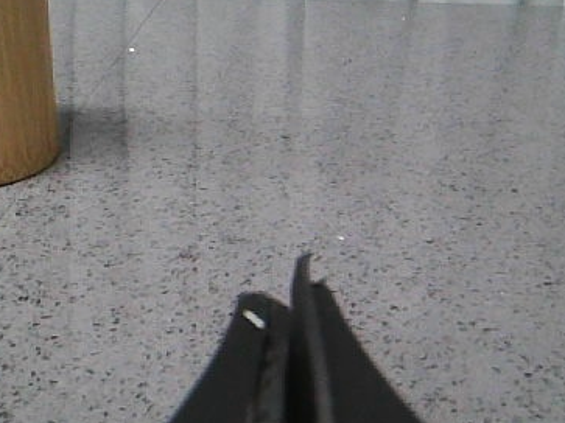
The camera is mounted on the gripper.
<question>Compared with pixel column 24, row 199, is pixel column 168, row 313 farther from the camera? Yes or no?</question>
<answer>no</answer>
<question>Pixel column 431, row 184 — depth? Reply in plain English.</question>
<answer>It's roughly 38.3 centimetres from the lens.</answer>
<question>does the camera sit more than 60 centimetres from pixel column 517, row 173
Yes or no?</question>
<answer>no</answer>
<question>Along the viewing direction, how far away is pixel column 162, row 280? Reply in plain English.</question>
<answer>Estimated at 29.9 centimetres.</answer>
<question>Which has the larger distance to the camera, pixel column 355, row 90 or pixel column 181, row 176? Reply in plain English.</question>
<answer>I'd go with pixel column 355, row 90.</answer>
